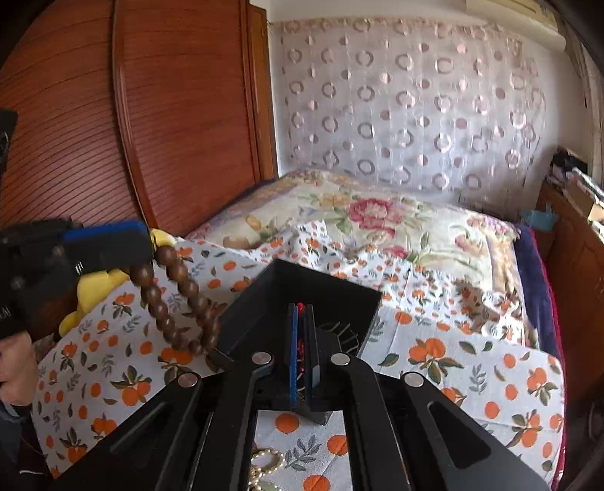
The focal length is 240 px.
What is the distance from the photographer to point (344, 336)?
0.214 metres

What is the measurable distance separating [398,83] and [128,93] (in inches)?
69.51

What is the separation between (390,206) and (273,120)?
5.311ft

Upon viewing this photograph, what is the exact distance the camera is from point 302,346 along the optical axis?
90 mm

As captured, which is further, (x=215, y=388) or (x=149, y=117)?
(x=149, y=117)

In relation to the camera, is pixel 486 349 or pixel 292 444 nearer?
pixel 292 444

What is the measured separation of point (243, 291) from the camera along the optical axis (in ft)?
0.749

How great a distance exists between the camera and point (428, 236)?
0.866m

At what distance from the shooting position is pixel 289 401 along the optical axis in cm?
6.5

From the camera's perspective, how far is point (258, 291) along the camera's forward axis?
0.249m

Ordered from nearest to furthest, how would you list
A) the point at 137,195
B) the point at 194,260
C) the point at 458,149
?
the point at 194,260, the point at 137,195, the point at 458,149

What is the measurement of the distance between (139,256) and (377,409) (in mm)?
118

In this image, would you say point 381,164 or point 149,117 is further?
point 381,164

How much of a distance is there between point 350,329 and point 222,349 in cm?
13.1

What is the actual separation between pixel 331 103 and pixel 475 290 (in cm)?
182.1

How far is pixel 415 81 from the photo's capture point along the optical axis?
51.88 inches

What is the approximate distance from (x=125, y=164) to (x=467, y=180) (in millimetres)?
2188

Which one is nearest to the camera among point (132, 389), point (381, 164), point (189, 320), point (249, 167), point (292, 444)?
point (292, 444)

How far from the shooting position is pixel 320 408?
67mm

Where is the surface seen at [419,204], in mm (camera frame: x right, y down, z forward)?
(594, -211, 1081)

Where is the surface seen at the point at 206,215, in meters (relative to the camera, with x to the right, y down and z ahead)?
(-0.461, -0.148, 1.068)

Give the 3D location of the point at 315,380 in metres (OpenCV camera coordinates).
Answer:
(0.005, 0.046, 0.072)

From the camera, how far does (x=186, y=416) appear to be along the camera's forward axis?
0.048m
